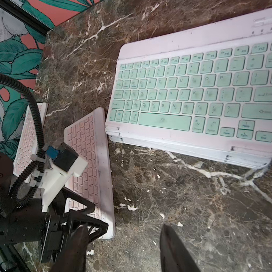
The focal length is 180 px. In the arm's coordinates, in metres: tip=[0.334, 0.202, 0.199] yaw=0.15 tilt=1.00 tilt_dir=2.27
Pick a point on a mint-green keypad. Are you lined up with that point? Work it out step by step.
Mint-green keypad: pixel (196, 88)
Going straight down, the gripper lands at: (214, 215)
Offset right in the image ≈ 0.012 m (measured parallel to the ground, though from here the point appears left of the landing spot)
Offset up in the image ≈ 0.141 m
Image right, in the arm's axes = (cos(yaw), sin(yaw)) = (cos(0.15), sin(0.15)) = (0.989, 0.149)
Image up, in the arm's axes = (-sin(yaw), cos(yaw)) = (-0.149, 0.989)
Move = offset right × image right + offset up × image up = 0.012 × (0.989, 0.149) + 0.141 × (-0.149, 0.989) = (-0.009, 0.141) m
Goal = tip + move = (0.334, 0.202) + (-0.009, 0.141) = (0.325, 0.343) m
Length of the move = √((-0.009)² + 0.141²) = 0.141 m
Lined up (within 0.02 m)? 0.141 ≥ 0.02, so no
